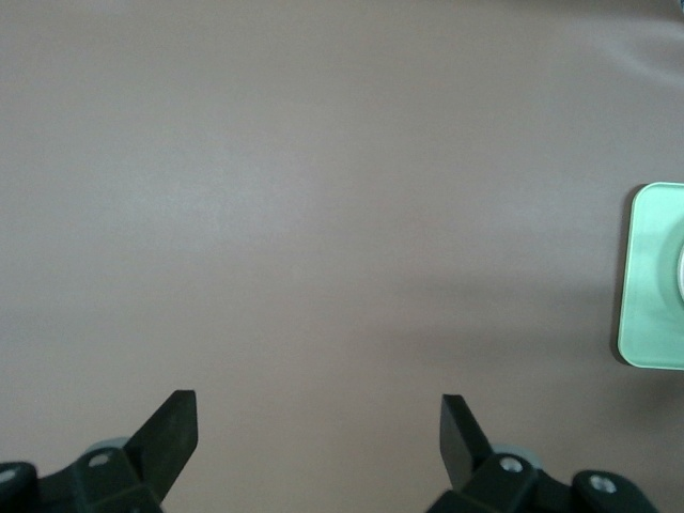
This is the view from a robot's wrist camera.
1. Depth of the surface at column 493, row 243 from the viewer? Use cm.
59.3 centimetres
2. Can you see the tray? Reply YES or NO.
YES
